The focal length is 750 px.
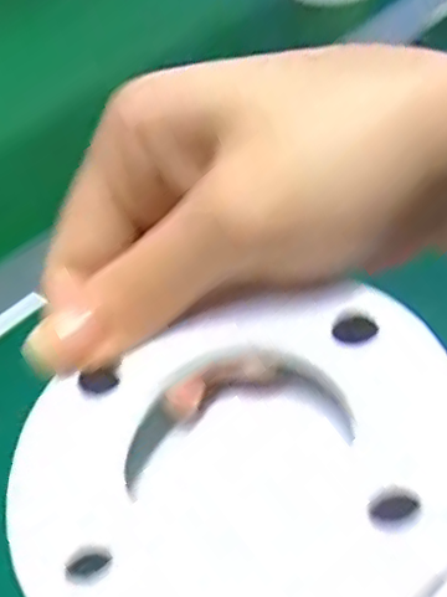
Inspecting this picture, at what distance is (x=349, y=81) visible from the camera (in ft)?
0.475

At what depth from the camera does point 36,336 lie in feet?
0.522

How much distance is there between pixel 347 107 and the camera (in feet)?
0.475

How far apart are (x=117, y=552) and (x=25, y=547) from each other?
1.7 centimetres

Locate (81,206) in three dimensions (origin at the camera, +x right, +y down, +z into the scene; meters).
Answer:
(-0.030, -0.019, 0.167)

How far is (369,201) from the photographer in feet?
0.482

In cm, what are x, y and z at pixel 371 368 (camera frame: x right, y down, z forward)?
(2.9, 1.4, 14.4)

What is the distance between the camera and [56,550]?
132mm

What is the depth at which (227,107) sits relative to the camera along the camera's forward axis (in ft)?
0.482

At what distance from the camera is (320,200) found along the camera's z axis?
14.4cm

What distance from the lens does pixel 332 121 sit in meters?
0.144

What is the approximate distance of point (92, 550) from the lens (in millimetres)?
131

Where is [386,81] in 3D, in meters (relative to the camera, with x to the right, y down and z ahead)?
(0.031, -0.042, 0.146)
